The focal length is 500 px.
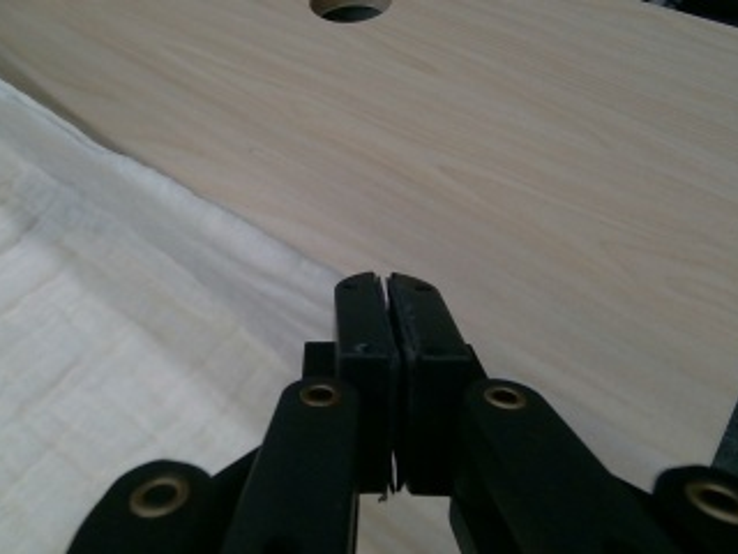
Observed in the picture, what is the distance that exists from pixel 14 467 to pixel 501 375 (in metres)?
0.17

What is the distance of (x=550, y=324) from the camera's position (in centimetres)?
18.3

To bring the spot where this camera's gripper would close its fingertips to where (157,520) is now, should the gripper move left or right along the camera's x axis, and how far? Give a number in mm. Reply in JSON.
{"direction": "left", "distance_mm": 22}

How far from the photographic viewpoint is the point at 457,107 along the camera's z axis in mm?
243

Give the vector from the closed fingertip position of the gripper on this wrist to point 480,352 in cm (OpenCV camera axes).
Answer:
(3.8, 2.0, 6.5)

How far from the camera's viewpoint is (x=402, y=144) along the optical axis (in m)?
0.23

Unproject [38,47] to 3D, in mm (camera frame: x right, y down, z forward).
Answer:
(-196, -136, 281)

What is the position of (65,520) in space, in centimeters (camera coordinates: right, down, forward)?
(-9.5, 7.6, 14.9)

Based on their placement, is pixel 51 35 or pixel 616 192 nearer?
pixel 616 192

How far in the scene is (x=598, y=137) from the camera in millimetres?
229

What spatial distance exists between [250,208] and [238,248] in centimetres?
2.2

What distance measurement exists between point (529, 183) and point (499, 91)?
0.06 metres

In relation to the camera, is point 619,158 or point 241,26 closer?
point 619,158

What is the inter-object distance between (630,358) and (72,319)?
0.20 metres

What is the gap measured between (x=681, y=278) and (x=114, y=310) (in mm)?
214

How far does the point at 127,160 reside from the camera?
0.739 ft

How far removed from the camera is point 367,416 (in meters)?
0.08

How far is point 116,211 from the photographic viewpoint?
213 millimetres

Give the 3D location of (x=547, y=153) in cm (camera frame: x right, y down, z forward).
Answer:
(7.8, -5.4, 22.6)

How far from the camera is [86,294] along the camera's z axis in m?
0.19

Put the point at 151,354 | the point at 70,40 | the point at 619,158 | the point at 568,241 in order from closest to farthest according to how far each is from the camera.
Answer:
1. the point at 151,354
2. the point at 568,241
3. the point at 619,158
4. the point at 70,40

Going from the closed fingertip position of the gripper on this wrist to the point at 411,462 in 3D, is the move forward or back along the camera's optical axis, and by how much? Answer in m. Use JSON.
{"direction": "back", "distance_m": 0.036}

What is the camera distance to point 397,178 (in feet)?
0.72

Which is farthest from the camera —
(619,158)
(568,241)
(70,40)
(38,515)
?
(70,40)

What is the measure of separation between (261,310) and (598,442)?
4.77 inches

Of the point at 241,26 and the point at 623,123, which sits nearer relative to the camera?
the point at 623,123

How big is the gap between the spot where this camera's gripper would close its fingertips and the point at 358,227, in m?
0.10
